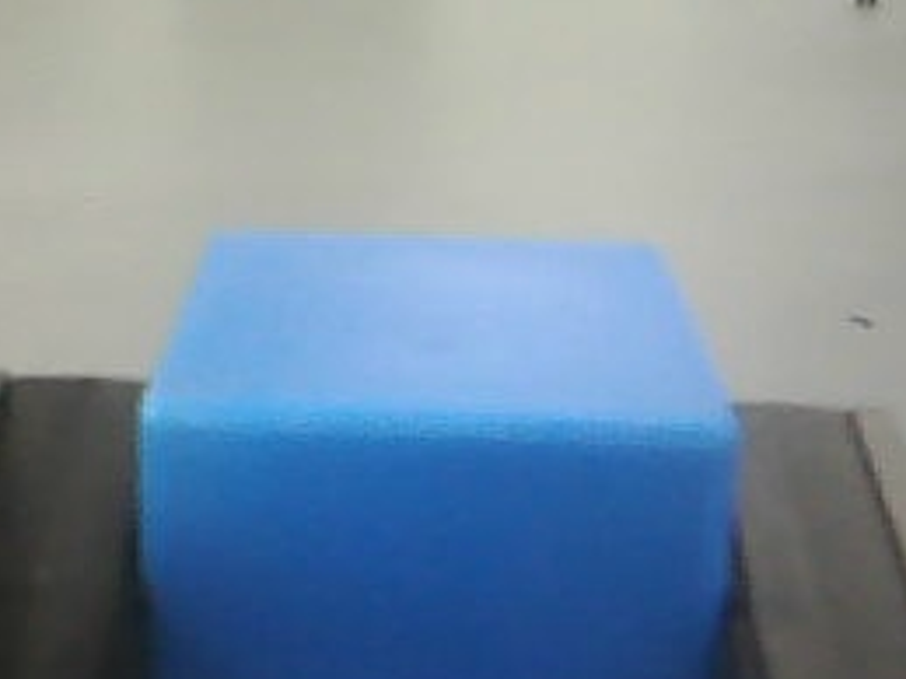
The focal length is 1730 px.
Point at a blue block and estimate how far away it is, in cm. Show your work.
Location: (439, 463)
Endpoints: (147, 575), (724, 594)
Apparent size = √((724 − 147)² + (594 − 575)²) = 577 px
Real size ≈ 3.1 cm
Distance from the camera = focal length × real size ÷ apparent size = 1730 × 3.1 ÷ 577 = 9.3 cm
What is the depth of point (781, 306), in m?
2.341
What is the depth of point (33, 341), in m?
2.341
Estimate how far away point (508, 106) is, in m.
3.103
